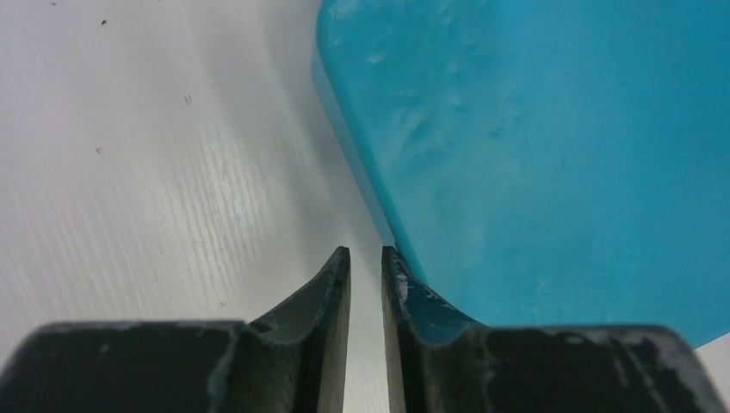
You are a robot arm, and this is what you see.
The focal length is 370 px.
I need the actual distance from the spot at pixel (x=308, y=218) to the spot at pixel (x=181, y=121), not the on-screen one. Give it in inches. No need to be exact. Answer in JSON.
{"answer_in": 3}
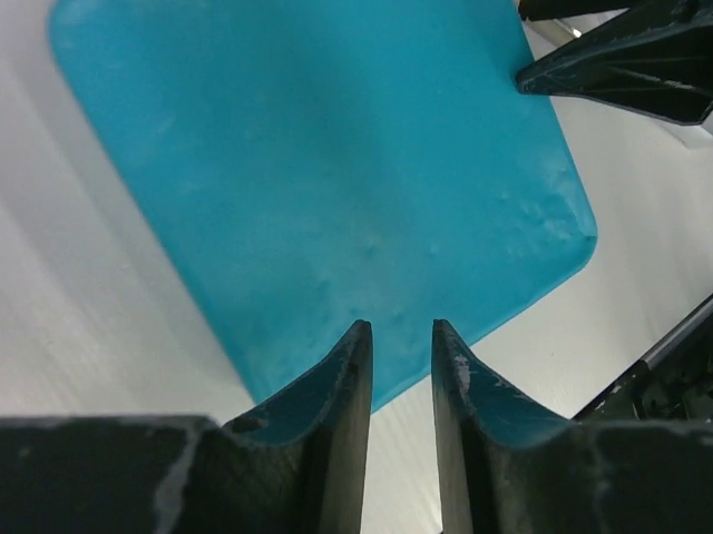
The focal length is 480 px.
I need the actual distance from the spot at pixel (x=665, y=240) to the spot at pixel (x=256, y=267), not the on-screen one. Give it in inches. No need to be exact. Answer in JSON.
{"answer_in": 13}
